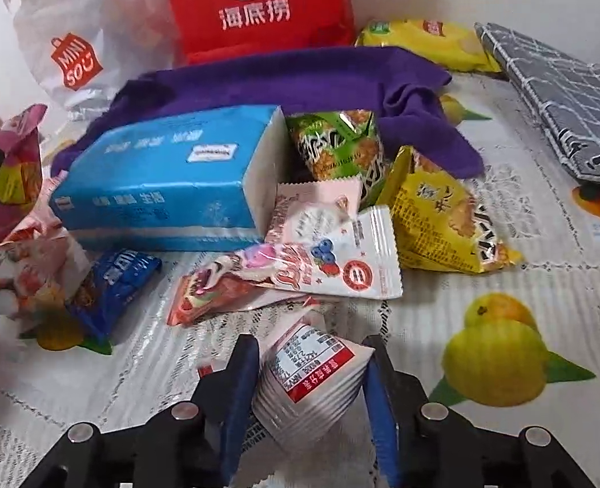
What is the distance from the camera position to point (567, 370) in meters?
0.120

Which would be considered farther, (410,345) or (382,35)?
(382,35)

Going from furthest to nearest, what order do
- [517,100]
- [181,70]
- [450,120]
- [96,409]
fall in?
1. [181,70]
2. [517,100]
3. [450,120]
4. [96,409]

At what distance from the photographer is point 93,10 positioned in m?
0.336

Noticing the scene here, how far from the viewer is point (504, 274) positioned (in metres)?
0.166

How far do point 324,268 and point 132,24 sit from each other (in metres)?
0.462

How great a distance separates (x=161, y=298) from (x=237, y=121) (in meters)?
0.114

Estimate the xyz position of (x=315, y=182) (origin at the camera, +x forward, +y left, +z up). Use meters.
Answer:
(0.205, -0.009, 0.036)

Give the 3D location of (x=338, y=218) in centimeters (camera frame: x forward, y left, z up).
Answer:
(18.3, -2.0, 1.3)

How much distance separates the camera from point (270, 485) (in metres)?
0.113

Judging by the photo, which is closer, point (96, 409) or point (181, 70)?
point (96, 409)

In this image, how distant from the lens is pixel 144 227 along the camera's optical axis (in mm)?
201

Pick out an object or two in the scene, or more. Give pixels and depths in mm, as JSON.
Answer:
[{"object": "red label", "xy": [308, 381], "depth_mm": 99}, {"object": "blue tissue pack", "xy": [177, 182], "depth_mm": 173}, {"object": "fruit-print tablecloth", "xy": [559, 267], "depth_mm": 160}]

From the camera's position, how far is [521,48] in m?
0.297

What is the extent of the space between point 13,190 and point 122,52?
31.9 centimetres

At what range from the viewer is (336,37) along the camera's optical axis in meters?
0.371

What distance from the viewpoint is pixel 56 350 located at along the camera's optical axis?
169mm

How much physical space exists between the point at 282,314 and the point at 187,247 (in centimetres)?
7.8
